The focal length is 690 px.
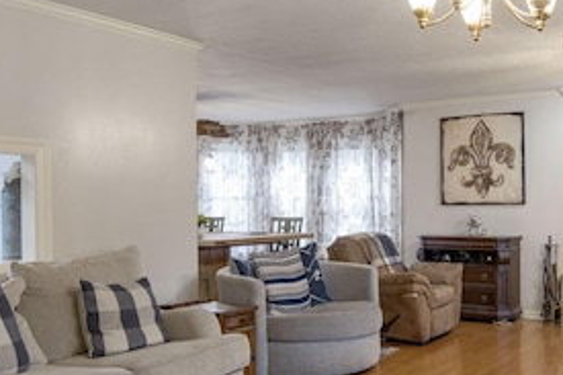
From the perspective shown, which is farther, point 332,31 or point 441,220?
point 441,220

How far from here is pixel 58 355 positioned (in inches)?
147

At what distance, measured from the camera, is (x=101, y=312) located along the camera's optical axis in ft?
12.1

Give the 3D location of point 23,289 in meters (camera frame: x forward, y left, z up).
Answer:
(3.75, 1.26, -0.52)

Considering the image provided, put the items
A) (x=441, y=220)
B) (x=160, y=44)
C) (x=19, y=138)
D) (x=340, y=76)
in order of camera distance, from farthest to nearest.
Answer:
(x=441, y=220), (x=340, y=76), (x=160, y=44), (x=19, y=138)

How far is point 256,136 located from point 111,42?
5.41m

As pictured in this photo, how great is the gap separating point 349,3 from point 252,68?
6.97ft

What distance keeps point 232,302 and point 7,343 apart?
1.67m

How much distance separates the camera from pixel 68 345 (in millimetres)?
3775

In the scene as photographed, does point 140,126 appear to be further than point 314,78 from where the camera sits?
No

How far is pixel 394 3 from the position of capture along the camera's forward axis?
3932mm

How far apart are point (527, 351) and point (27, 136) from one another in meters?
3.90

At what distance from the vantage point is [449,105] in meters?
7.45

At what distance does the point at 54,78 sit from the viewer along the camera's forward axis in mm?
4306

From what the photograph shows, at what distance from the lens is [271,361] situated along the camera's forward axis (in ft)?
15.5

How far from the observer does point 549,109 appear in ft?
22.1

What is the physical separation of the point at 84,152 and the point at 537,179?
4.50 metres

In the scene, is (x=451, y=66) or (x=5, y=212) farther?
(x=451, y=66)

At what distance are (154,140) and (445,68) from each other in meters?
2.48

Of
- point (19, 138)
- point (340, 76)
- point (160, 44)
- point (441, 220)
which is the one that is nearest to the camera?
point (19, 138)

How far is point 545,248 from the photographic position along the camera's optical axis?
671cm

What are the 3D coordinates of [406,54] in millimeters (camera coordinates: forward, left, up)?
(5252, -972, 1028)

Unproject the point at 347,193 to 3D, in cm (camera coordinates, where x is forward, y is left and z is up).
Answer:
(899, -88, -8)
